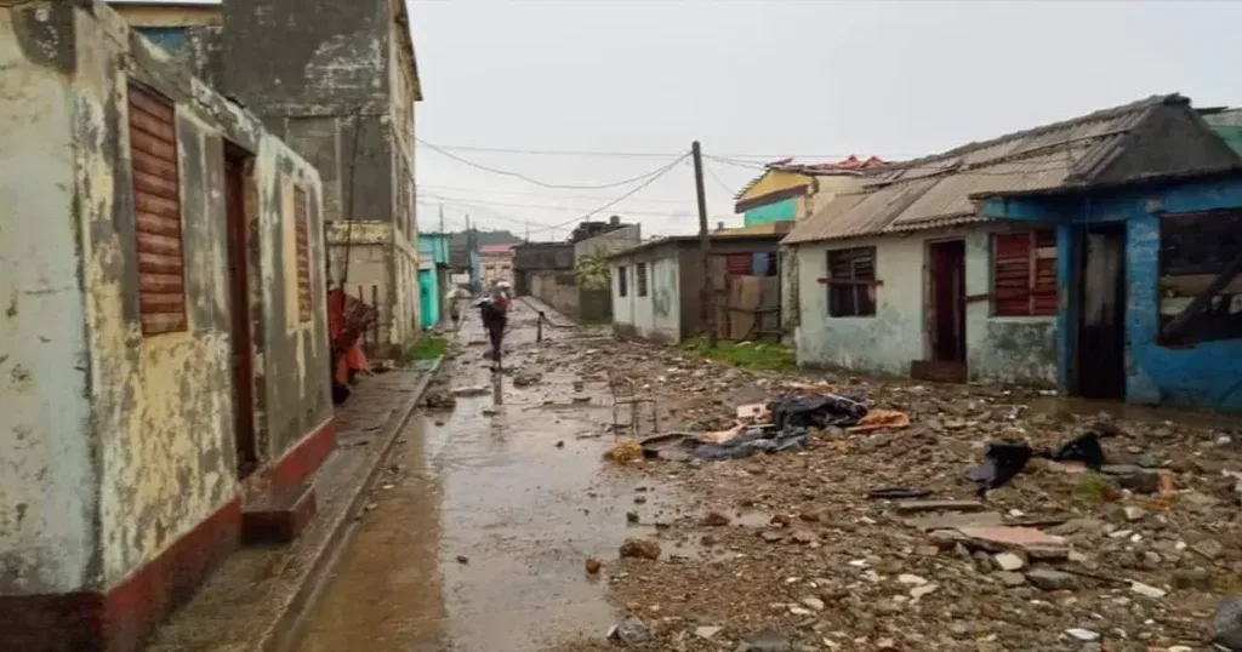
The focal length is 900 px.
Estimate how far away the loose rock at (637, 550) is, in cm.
591.4
